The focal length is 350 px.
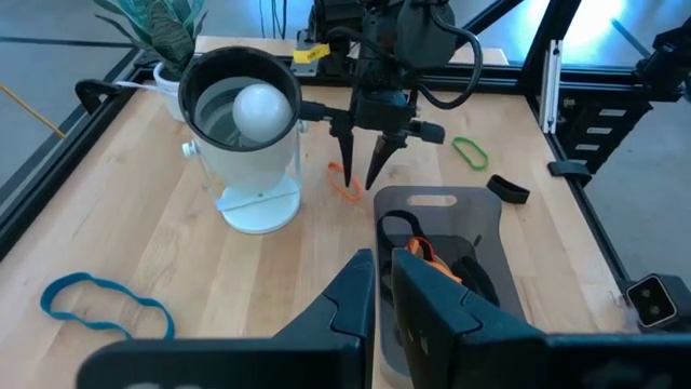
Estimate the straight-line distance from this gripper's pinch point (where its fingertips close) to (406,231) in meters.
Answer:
0.317

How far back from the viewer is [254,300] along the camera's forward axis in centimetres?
37.9

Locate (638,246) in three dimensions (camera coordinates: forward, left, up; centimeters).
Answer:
(144.0, -120.8, -20.3)

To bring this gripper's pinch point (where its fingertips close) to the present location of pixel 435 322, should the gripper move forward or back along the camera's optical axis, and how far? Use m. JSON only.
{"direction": "back", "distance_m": 0.041}

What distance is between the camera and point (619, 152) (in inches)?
72.04

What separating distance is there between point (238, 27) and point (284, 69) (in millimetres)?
2194

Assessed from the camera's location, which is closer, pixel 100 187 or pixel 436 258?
pixel 436 258

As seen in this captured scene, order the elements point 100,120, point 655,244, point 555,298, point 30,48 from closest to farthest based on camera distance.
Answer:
point 555,298 → point 100,120 → point 655,244 → point 30,48

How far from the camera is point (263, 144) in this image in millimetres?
319

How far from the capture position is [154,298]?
37.8 cm

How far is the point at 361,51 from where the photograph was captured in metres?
0.393

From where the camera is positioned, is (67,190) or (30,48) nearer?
(67,190)

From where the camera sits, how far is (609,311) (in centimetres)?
38.0

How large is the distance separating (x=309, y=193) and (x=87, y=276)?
272 millimetres

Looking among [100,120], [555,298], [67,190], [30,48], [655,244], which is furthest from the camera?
[30,48]

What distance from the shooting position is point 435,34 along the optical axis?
0.324 meters

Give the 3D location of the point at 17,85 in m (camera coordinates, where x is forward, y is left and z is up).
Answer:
(2.214, 2.111, 0.716)

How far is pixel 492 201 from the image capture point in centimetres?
37.8

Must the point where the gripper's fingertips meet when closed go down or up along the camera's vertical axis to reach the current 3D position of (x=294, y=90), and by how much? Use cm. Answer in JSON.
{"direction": "up", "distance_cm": 12.5}

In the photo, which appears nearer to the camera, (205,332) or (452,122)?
(205,332)

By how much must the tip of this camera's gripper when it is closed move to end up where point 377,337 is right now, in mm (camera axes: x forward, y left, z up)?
(246, -19, -123)

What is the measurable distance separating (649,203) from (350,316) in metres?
2.072

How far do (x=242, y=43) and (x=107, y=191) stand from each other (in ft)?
1.457

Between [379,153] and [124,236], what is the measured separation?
33.1 cm

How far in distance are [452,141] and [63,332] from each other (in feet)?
1.818

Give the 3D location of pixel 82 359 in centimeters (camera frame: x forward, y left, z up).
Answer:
(33.5, 25.7, -15.6)

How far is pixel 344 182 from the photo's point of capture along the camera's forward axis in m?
0.459
